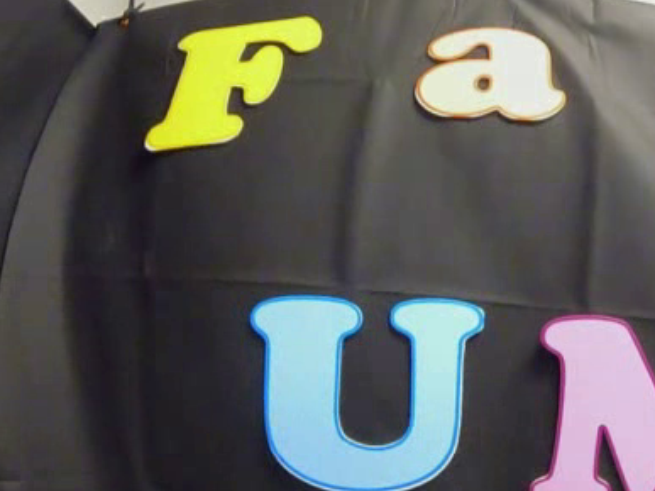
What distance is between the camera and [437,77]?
2.799 ft

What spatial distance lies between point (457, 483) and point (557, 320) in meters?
0.30

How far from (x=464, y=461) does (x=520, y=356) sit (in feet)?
0.61

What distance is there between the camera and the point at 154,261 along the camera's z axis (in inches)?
34.98

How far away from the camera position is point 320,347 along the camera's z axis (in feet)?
2.50

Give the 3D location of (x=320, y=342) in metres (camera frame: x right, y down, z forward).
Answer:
(-0.011, 0.157, 0.766)

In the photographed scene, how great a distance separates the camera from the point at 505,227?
2.469ft

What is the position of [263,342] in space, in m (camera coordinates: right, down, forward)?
(-0.097, 0.159, 0.792)

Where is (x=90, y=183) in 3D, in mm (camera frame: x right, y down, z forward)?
(-454, -162, 974)

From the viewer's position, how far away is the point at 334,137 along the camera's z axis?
86.7cm

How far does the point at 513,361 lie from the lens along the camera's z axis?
2.273ft

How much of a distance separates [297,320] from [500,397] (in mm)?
318

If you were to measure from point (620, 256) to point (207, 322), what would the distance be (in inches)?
24.50

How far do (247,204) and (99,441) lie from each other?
19.62 inches

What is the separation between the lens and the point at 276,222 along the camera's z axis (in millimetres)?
847

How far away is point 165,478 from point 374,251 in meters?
0.52

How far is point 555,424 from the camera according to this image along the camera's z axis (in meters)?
0.65

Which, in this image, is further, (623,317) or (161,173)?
(161,173)

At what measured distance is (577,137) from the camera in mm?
756
